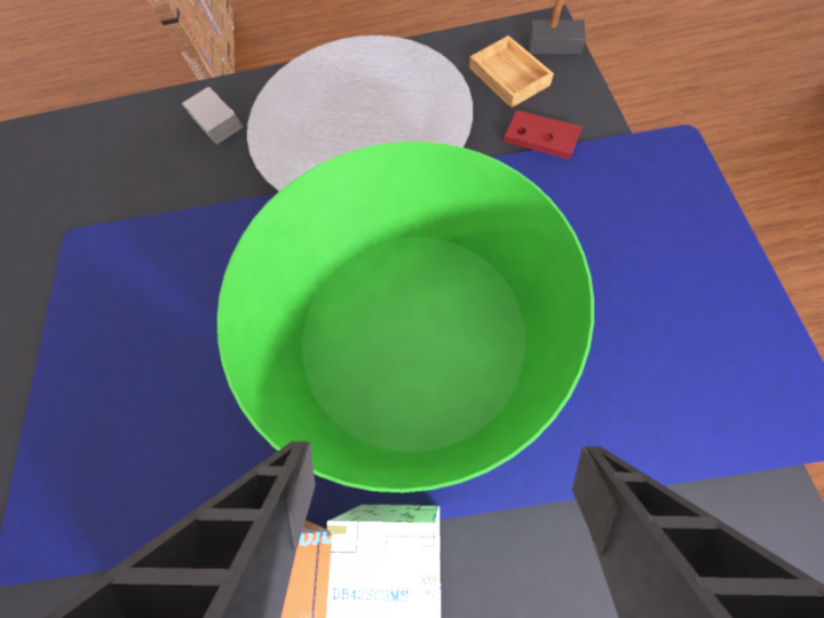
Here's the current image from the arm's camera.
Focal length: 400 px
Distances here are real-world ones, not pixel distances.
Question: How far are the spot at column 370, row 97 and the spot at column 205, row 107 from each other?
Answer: 192 mm

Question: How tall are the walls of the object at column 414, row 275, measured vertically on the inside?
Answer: 102 mm

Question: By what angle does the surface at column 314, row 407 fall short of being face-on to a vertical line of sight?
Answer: 72°

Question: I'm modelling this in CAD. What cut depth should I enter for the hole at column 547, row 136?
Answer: 3 mm

